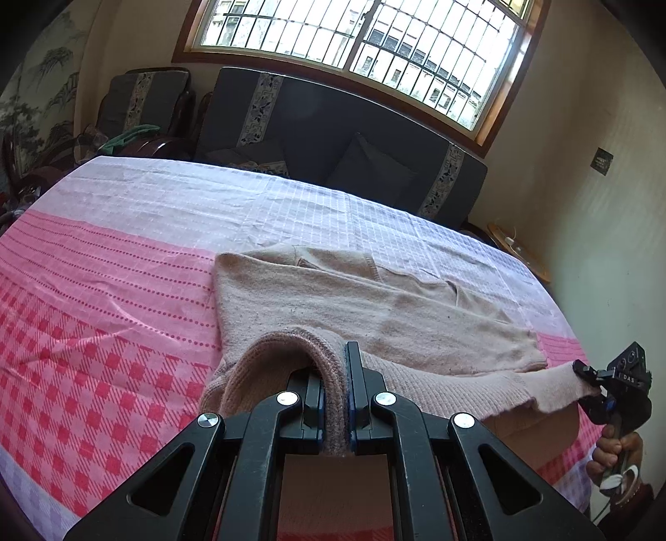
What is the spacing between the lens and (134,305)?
182 millimetres

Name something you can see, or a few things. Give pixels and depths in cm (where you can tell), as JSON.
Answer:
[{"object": "pink-and-white checked cloth", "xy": [104, 333]}, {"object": "beige knitted wool sweater", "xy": [354, 308], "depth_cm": 25.2}]

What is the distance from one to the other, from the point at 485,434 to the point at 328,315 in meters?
0.18

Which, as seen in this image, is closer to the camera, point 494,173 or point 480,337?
point 480,337

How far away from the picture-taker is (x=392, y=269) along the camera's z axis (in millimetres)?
351

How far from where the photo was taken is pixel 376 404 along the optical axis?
0.08 metres

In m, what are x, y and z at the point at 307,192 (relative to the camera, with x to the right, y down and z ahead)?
(-0.050, -0.170, 0.464)

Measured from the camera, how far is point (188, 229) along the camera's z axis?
0.28 meters

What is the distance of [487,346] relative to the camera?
11.19 inches

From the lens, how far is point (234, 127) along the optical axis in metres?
1.00

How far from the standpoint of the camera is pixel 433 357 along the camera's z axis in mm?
235

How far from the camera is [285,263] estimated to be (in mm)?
275

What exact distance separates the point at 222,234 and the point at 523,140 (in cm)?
195.1

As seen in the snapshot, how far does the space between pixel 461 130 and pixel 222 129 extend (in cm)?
142.2

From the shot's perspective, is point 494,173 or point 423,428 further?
point 494,173

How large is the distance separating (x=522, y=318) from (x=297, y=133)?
1.14 m

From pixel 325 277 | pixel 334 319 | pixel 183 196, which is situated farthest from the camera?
pixel 183 196

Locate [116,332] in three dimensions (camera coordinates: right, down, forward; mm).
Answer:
(-184, 43, 155)
